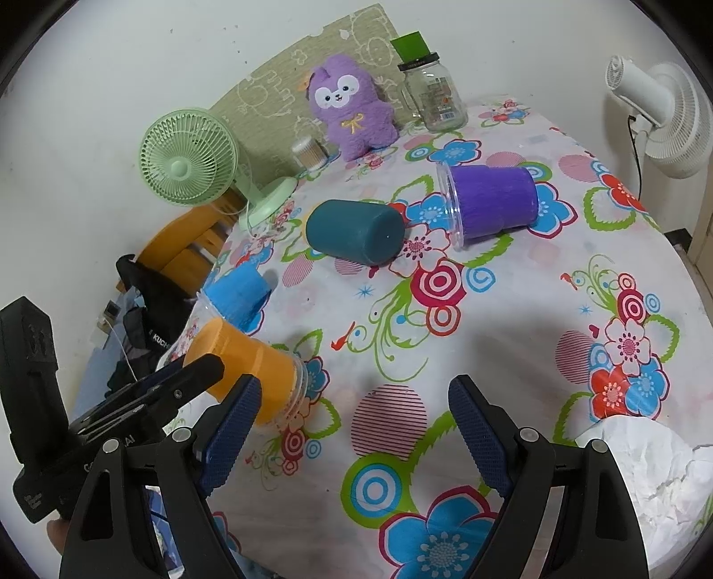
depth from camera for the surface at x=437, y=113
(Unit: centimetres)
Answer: Roughly 35.7 centimetres
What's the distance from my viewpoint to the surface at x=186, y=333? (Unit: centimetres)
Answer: Roughly 44.7 centimetres
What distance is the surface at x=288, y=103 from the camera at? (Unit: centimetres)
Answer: Roughly 47.7 centimetres
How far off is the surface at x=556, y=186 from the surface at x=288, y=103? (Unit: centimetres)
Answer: Roughly 55.0 centimetres
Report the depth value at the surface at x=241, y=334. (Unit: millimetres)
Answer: Roughly 182 millimetres
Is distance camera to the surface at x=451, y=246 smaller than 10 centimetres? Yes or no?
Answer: No
